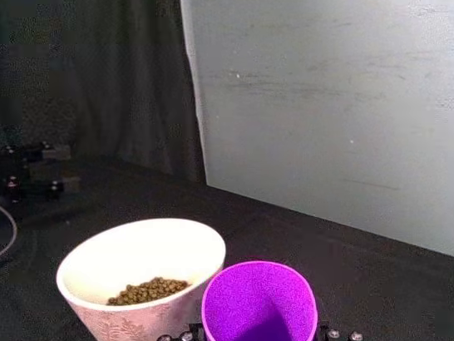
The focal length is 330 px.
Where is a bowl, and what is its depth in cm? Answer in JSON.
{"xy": [139, 270], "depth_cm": 33.0}
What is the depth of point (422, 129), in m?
0.609
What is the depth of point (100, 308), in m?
0.213
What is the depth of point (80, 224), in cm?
50.0
